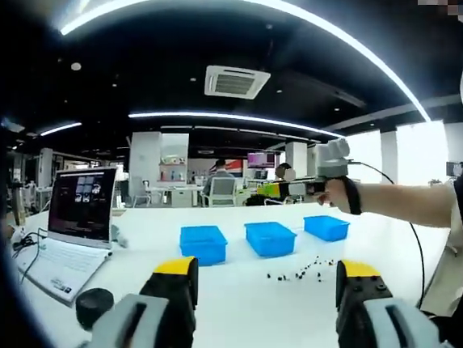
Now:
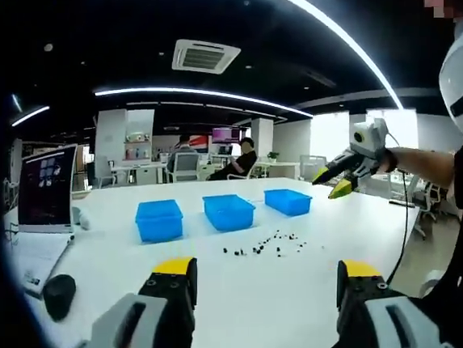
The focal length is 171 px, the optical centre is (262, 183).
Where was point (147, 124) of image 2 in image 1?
[182, 147]
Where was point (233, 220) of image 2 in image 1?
[276, 247]
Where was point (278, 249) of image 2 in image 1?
[318, 275]
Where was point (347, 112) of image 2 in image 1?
[378, 131]
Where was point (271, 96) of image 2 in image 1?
[303, 119]
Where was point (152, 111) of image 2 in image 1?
[186, 135]
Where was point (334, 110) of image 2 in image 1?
[366, 130]
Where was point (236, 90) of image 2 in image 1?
[268, 114]
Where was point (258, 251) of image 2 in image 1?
[300, 276]
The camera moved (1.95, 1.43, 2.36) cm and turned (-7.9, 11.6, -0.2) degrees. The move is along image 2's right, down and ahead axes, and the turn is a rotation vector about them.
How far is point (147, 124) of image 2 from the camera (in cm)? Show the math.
In image 1: (182, 147)
Lens distortion: too large to triangulate
Depth ≈ 317.2 cm
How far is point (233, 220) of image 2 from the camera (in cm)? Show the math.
In image 1: (276, 247)
Lens distortion: small
Without the rotation = (276, 247) rotated by (7.9, -11.6, 0.2) degrees = (241, 221)
Parallax in x = 241 - 233 = 8 px, too small to triangulate
Depth ≈ 43.5 cm
